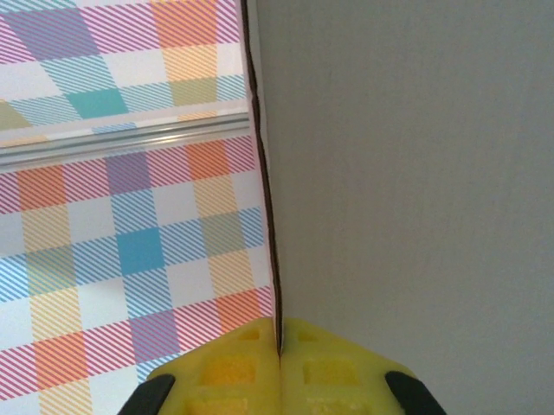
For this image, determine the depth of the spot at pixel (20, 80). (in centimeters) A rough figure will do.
About 52 cm.

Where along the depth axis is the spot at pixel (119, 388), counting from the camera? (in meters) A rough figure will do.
It's roughly 0.65 m from the lens.

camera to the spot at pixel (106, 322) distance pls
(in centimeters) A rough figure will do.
Depth: 67 cm.

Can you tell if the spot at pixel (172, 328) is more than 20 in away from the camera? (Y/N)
Y

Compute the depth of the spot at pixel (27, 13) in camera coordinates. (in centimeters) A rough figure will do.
Depth: 42 cm.

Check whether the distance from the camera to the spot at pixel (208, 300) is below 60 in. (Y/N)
Y

